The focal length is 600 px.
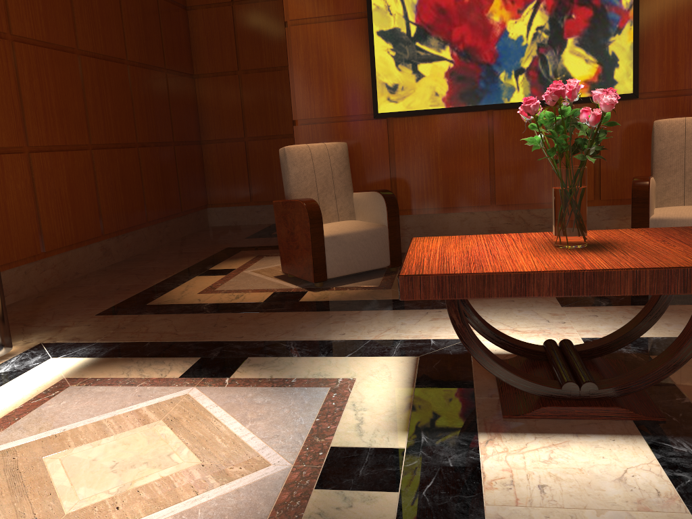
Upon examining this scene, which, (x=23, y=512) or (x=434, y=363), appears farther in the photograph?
(x=434, y=363)

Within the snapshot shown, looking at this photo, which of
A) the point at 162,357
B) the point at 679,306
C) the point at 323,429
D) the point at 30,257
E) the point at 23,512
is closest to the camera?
the point at 23,512

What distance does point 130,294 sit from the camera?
426 centimetres

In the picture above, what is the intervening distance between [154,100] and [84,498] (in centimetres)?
525

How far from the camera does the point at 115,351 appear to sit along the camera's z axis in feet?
9.99

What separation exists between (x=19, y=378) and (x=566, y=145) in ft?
8.39

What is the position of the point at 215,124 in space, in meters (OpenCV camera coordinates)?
(-1.62, -1.38, 7.40)

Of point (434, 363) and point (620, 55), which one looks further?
point (620, 55)

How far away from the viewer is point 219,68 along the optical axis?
7.28 meters

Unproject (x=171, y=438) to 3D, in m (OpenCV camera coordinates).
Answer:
(-0.60, 0.70, 2.07)

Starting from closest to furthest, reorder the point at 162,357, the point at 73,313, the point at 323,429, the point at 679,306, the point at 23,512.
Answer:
the point at 23,512 < the point at 323,429 < the point at 162,357 < the point at 679,306 < the point at 73,313

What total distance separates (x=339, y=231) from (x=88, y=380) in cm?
193

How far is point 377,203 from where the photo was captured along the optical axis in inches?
171

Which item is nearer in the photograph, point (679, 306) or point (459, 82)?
point (679, 306)

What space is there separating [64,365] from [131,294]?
4.63 ft

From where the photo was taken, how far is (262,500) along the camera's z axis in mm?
1674

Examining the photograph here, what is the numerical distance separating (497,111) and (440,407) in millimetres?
3133

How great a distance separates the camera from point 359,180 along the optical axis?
16.4ft

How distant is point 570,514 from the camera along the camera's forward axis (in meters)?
1.52

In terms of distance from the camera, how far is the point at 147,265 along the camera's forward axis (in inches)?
209

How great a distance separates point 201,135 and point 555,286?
6.28 metres

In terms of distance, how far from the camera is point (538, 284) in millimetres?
1855

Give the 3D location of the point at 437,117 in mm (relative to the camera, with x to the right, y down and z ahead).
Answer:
(736, -945, 4810)
